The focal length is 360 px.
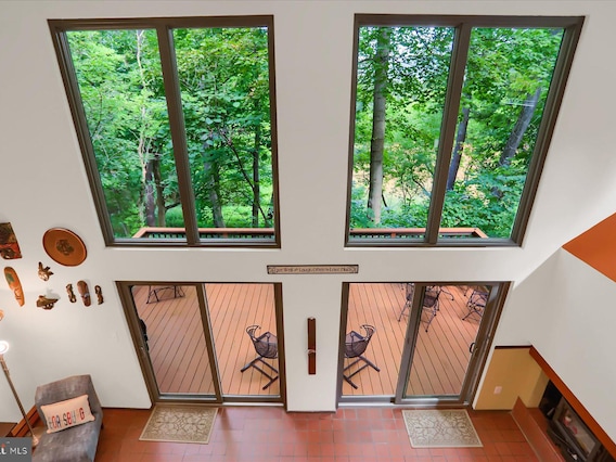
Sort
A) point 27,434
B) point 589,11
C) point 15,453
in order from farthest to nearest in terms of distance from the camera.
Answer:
point 27,434, point 15,453, point 589,11

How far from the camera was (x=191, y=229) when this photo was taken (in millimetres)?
3707

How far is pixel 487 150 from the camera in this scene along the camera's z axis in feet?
11.8

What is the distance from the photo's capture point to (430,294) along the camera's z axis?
5752mm

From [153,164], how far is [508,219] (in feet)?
12.2

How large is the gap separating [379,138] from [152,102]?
2.19 metres

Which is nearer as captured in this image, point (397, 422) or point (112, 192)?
point (112, 192)

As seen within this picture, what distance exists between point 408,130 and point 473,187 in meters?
0.92

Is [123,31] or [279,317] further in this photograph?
[279,317]

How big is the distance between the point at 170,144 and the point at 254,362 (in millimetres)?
3308

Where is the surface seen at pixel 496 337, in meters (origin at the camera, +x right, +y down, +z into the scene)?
(2.19, 1.24, 4.21)

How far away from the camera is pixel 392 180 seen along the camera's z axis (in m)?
3.70

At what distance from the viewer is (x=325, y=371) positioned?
4.43 m

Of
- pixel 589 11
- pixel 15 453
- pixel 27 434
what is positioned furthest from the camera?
pixel 27 434

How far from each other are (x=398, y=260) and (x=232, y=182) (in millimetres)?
1920

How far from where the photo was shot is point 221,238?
3840mm

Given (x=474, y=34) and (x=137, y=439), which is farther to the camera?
(x=137, y=439)

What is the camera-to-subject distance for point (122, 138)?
11.5 feet

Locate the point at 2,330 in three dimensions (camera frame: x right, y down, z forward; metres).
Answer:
(-3.58, 1.16, 4.16)

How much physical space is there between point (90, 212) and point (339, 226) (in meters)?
2.50

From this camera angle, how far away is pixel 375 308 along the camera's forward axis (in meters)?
6.39

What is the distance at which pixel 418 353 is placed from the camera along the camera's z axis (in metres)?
5.06

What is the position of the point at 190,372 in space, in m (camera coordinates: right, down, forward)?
(-1.60, 1.92, 4.84)
